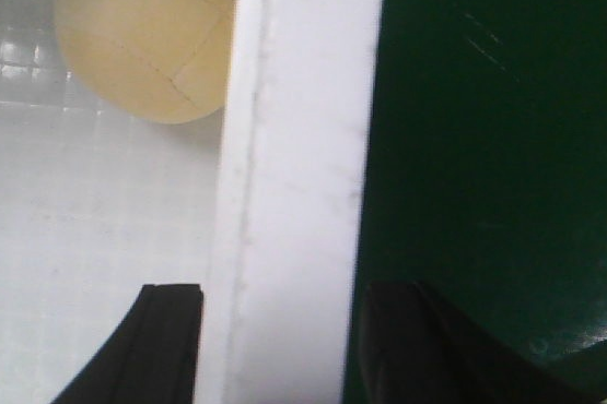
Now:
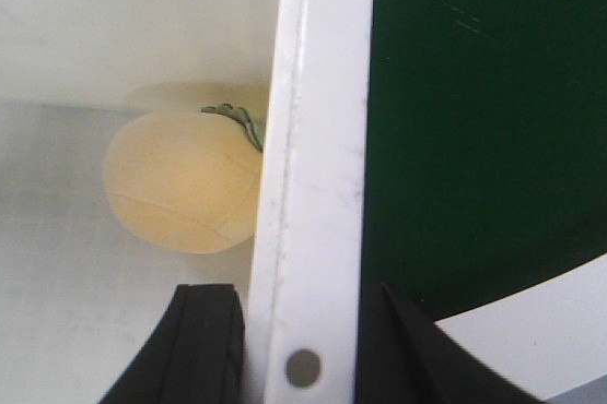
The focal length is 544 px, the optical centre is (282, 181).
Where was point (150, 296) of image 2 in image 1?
[36, 361]
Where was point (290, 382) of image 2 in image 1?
moved
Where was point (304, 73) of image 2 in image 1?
moved
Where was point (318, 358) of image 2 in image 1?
moved
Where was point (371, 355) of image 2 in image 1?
on the gripper
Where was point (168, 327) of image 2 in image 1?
on the gripper
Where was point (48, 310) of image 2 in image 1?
out of view
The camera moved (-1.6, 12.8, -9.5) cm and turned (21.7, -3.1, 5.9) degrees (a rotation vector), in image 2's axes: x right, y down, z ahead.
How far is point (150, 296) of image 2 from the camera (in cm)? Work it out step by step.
Same point in image 1: (36, 361)
Lens distortion: small
With the camera's turn undone = (36, 361) rotated by (-21.7, 3.1, -5.9) degrees = (52, 660)
Shift in y = 660 - 296 = 364 px
Pixels from centre = 660 - 181 = 479 px
Depth = (focal length * move down - pixels from centre * move ahead) / shift = (544 * 12.8 - 479 * (-9.5)) / 364 = (6963.2 - (-4550.5)) / 364 = 11513.7 / 364 = 31.6 cm
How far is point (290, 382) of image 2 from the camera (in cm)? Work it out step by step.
Same point in image 1: it moved, so can't triangulate
Estimated depth ≈ 9.0 cm
